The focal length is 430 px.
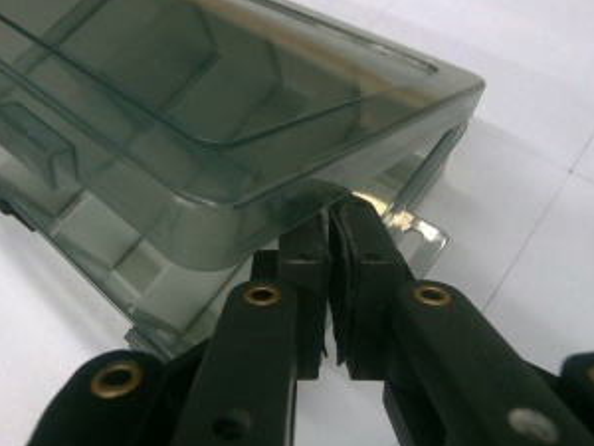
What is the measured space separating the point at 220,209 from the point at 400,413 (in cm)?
4.5

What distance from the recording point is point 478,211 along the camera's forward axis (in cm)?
17.9

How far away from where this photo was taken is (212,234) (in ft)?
0.257

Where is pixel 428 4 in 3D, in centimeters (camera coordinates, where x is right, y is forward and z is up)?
(7.1, 23.2, 11.8)

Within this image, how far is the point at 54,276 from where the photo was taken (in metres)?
0.199

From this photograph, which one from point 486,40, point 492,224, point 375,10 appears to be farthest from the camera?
point 375,10

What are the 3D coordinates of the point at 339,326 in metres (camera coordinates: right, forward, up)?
(0.008, 0.085, -0.020)

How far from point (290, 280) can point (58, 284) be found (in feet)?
0.526

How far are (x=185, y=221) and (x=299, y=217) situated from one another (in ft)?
0.085

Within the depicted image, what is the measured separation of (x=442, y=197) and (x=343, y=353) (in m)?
0.118

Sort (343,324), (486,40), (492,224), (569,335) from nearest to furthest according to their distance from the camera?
(343,324) → (569,335) → (492,224) → (486,40)

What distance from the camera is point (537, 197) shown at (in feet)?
0.582

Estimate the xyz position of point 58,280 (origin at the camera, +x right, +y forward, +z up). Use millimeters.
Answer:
(-111, 198, -27)

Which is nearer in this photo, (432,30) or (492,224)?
(492,224)

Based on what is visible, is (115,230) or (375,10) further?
(375,10)

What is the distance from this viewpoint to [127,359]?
6.1 cm

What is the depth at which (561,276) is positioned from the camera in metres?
0.163

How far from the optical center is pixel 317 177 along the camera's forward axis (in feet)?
0.302

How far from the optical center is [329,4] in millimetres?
245

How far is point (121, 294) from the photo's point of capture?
0.188 m

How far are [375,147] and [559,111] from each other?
0.438 ft

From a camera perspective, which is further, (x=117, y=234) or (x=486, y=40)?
(x=486, y=40)

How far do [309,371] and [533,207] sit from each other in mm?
138
